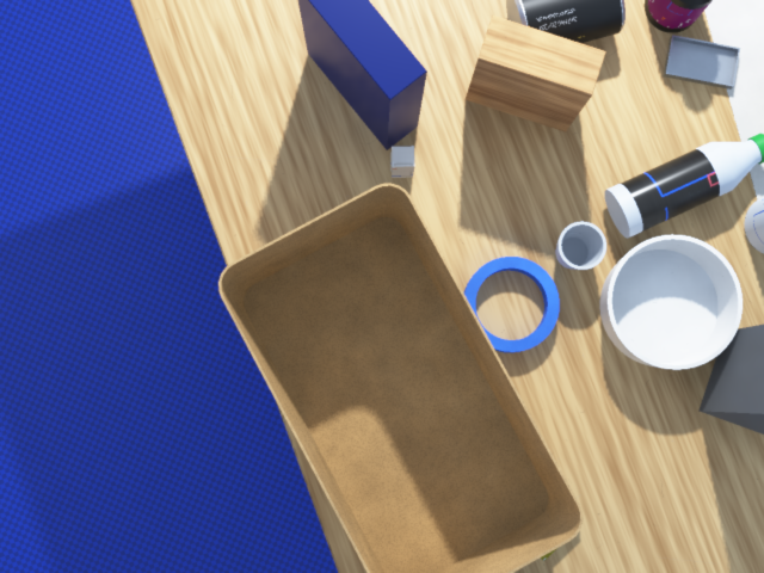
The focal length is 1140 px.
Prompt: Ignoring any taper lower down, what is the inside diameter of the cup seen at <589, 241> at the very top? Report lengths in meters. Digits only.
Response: 0.043

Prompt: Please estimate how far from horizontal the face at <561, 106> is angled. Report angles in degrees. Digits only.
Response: 90

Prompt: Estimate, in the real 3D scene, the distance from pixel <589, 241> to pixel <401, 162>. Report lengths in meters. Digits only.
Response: 0.218

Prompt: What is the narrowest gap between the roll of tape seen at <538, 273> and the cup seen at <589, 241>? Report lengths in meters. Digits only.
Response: 0.018

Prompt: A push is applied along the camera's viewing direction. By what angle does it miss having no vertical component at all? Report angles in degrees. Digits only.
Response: 85

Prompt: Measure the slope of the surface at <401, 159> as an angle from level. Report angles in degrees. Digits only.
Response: 0

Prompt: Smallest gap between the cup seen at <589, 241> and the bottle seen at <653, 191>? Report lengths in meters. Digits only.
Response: 0.030

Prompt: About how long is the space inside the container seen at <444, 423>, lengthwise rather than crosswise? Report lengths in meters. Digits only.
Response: 0.359

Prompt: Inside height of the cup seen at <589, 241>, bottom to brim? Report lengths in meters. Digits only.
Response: 0.053

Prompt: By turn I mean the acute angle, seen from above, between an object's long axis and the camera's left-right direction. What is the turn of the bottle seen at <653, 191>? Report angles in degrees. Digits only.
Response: 25

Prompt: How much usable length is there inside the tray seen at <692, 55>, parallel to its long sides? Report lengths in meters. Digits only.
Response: 0.071

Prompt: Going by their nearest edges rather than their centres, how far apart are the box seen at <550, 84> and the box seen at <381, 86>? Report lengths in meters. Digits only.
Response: 0.059

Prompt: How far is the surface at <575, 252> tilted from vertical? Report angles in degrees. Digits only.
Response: 90

